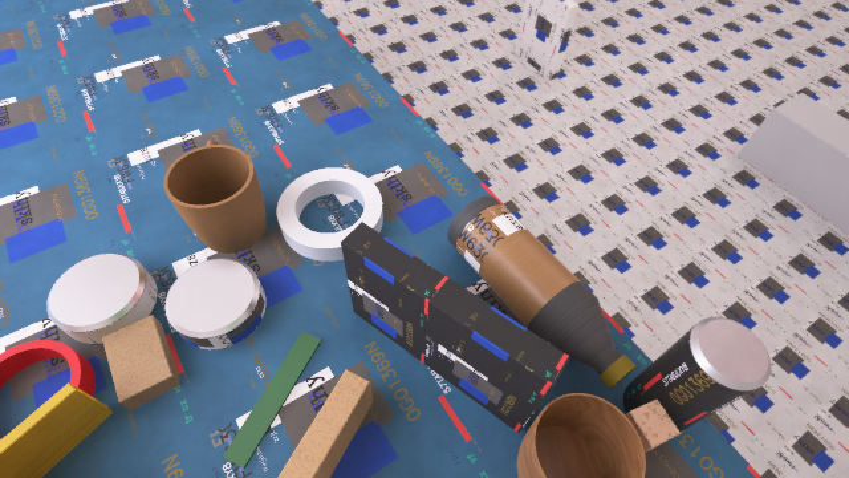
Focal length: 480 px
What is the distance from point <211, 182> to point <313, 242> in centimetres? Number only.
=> 13
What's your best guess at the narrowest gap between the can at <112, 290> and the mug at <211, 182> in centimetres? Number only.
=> 6
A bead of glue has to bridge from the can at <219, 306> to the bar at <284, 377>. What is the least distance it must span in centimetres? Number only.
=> 4
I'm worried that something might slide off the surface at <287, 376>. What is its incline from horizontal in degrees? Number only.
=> 0
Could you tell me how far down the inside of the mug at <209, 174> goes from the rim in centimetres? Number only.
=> 8
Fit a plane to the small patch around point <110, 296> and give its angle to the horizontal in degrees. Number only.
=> 0
